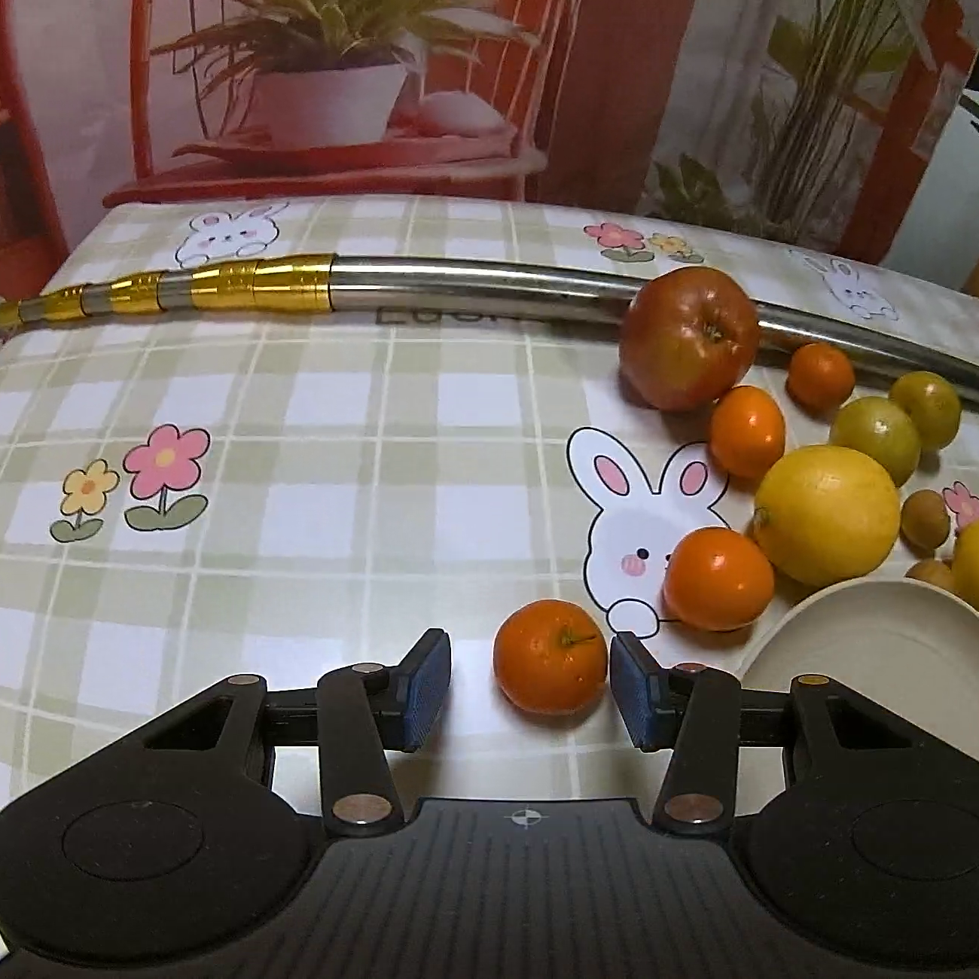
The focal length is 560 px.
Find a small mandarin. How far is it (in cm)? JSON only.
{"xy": [550, 656], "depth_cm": 15.3}
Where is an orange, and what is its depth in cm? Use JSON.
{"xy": [719, 580], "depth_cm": 17.3}
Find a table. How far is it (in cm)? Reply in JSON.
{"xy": [298, 483], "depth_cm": 20.4}
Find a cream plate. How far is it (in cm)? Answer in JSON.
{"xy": [908, 663], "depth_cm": 18.5}
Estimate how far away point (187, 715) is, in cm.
7.7
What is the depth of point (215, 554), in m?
0.18
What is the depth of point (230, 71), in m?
0.34
